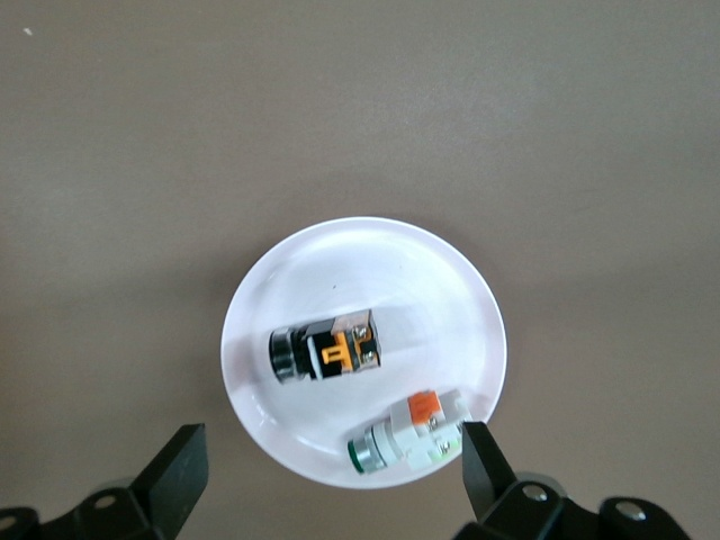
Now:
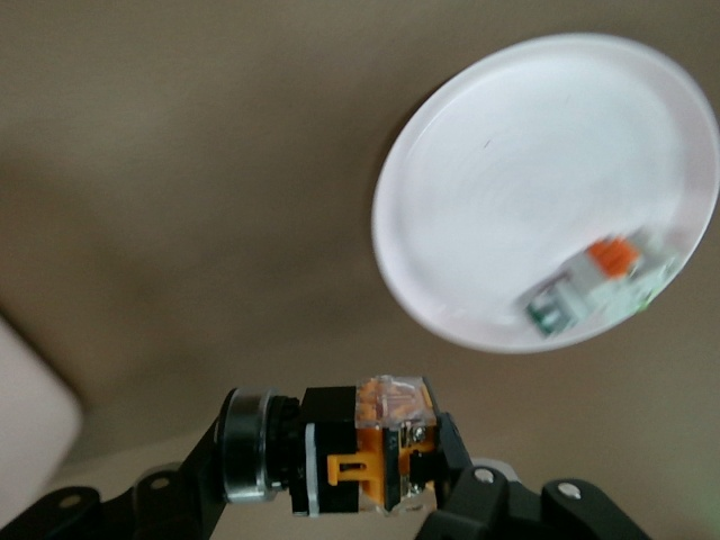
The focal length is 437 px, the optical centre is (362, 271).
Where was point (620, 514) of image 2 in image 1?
on the gripper
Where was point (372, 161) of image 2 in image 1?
[241, 277]
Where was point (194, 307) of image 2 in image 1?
[38, 371]
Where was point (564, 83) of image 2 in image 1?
[398, 255]
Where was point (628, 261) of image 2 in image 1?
[432, 411]
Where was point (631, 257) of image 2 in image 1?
[437, 408]
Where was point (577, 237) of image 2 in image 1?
[401, 385]
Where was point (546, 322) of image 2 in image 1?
[359, 457]
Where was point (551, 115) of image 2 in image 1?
[388, 276]
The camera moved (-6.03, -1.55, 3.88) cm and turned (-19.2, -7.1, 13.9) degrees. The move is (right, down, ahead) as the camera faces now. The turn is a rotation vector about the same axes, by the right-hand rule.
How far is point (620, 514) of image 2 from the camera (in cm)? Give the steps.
Match in image 1: it moves with the camera, so can't triangulate
Depth by eye ≈ 9.5 cm
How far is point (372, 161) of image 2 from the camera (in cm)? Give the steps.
Match in image 1: (241, 277)
Lens distortion: small
Without the rotation = (241, 277) rotated by (19.2, 7.1, -13.9) degrees = (281, 152)
Disparity in x = 281 - 372 = -91 px
Pixels from centre = 281 - 362 = -81 px
Depth = (focal length * move right - pixels from centre * move ahead) / disparity = (437 * (-6.03) - (-81) * 3.88) / (-91) = (-2635.11 - (-314.28)) / (-91) = -2320.83 / (-91) = 25.5 cm
